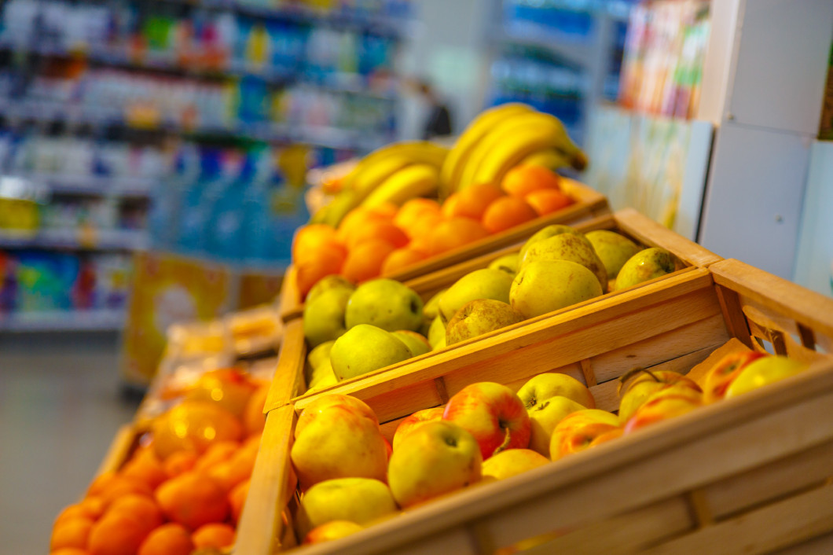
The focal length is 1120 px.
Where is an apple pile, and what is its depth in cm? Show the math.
Pixel: (482, 439)
Edge pixels: (299, 480), (798, 363)
Span in the image = sqrt((798 - 299)**2 + (480 - 363)**2) = 513 px
Real span ~ 41.6 cm
Distance from the camera = focal length * real span / span in the image = 1120 * 41.6 / 513 = 90.8 cm
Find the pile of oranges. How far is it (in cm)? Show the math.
Pixel: (422, 227)
Edge pixels: (295, 265), (559, 188)
Span in the image = sqrt((559 - 295)**2 + (265 - 188)**2) = 275 px
Real span ~ 34.6 cm
Distance from the camera = focal length * real span / span in the image = 1120 * 34.6 / 275 = 140.9 cm
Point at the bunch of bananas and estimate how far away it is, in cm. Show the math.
Pixel: (508, 148)
Edge pixels: (442, 164), (566, 130)
Span in the image = sqrt((566 - 442)**2 + (164 - 130)**2) = 129 px
Real span ~ 19.3 cm
Distance from the camera = focal length * real span / span in the image = 1120 * 19.3 / 129 = 167.6 cm
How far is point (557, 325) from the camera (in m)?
0.975
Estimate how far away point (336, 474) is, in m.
0.910
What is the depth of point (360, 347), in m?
1.060
